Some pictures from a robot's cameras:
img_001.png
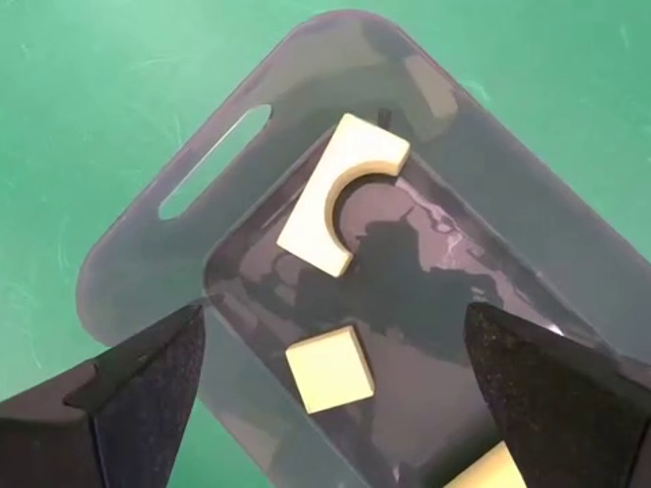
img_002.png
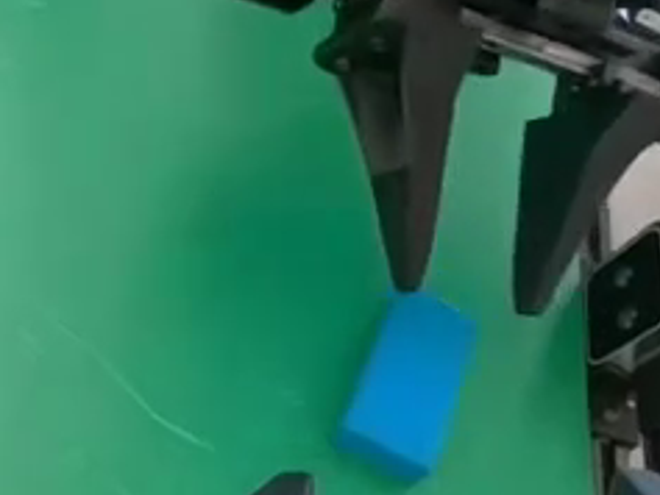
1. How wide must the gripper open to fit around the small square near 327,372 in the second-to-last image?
It measures about 33 mm.
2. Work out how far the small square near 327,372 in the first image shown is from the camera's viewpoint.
I'd estimate 189 mm.
